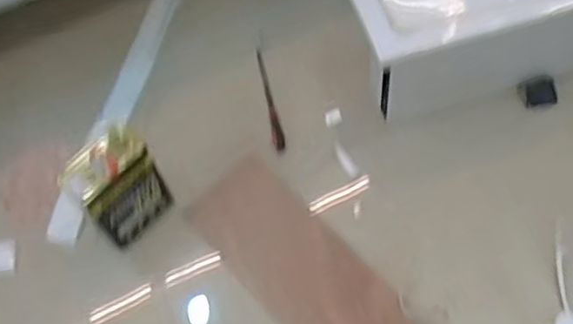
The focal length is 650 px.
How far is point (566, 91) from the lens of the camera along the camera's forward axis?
1.45 m

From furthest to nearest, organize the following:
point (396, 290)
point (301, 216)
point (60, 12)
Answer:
point (60, 12), point (301, 216), point (396, 290)

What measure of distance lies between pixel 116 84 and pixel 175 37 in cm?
18.6

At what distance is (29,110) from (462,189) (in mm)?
990

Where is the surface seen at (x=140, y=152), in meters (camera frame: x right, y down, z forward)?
(-0.283, -0.018, 1.258)

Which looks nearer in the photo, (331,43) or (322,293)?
(322,293)

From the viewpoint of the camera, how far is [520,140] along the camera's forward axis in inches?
56.92

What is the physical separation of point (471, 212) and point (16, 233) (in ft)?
3.24

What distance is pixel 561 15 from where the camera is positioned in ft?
4.66

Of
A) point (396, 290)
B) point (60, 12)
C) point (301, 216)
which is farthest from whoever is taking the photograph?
point (60, 12)

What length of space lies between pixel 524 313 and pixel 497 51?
58.1 cm

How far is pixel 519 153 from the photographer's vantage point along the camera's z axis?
1436 millimetres

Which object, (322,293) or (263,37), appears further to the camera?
(263,37)

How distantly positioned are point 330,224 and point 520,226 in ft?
1.29

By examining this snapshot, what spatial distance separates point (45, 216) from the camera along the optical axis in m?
1.42

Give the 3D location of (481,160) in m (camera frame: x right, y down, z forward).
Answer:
(0.432, -0.003, 1.435)

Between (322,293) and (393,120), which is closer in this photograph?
(322,293)

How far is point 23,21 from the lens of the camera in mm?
1541

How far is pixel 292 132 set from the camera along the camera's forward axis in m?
1.49

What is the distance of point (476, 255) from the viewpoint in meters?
1.31

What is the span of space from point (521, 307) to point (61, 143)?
1.06 metres

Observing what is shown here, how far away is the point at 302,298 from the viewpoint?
1.34 metres

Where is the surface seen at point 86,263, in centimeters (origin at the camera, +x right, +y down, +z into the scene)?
(-43.0, 21.8, 139.3)
